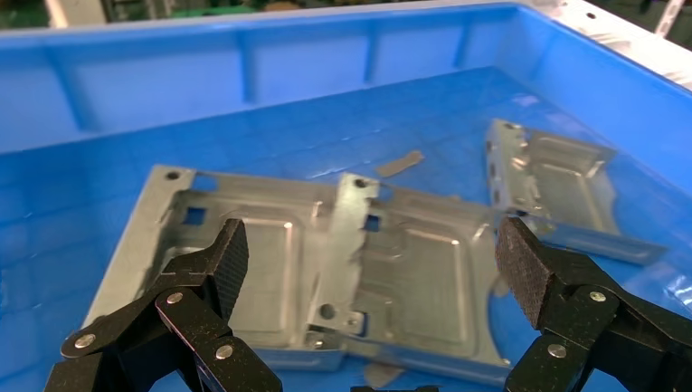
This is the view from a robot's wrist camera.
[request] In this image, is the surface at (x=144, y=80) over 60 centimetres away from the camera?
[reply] No.
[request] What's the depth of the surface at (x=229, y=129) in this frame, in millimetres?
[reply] 315
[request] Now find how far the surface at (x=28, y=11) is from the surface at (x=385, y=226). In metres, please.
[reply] 3.271
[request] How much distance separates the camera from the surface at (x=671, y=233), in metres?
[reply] 0.303
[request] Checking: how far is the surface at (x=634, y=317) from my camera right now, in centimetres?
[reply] 10.1
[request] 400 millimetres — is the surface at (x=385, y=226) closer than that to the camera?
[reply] Yes.
